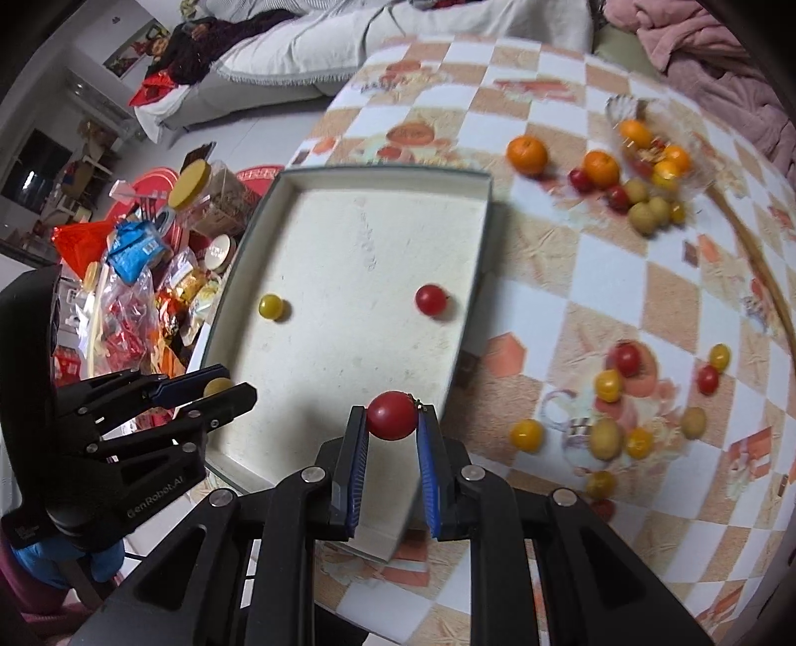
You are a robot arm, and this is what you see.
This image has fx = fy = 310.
width of the red cherry tomato located at [392, 415] - 2 cm.
camera depth of the red cherry tomato located at [392, 415] - 12 cm.
